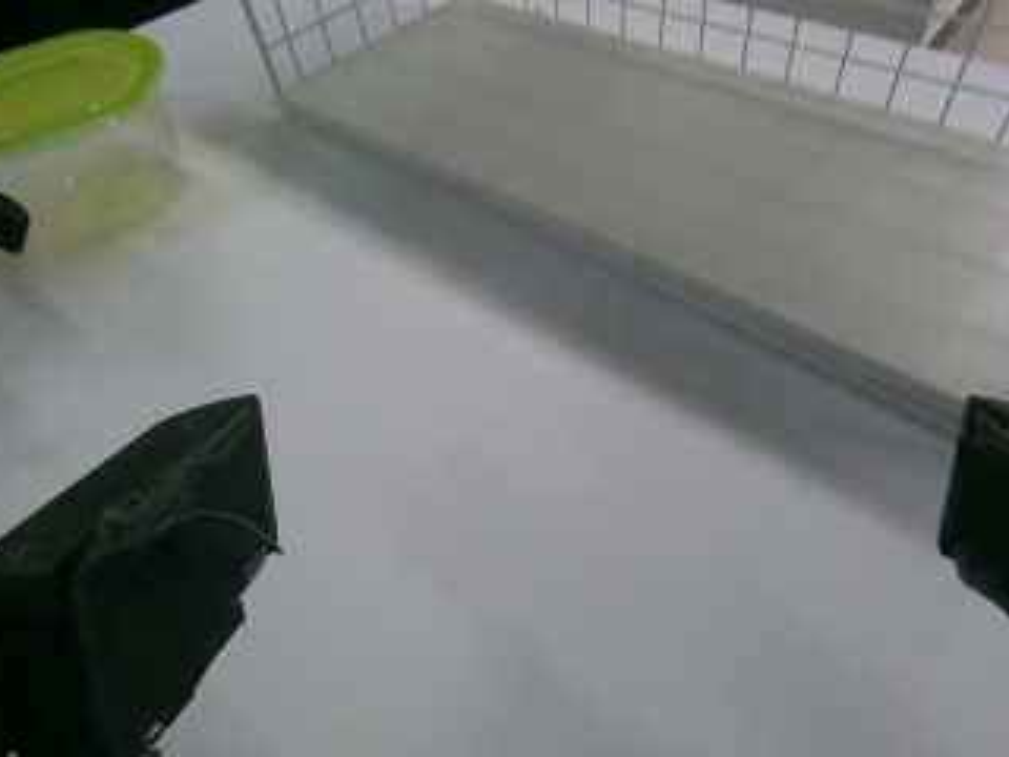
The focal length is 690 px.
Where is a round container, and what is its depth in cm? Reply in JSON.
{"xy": [52, 115], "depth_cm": 29.0}
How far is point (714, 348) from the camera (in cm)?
25.5
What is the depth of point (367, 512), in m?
0.224
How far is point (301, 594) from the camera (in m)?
0.208
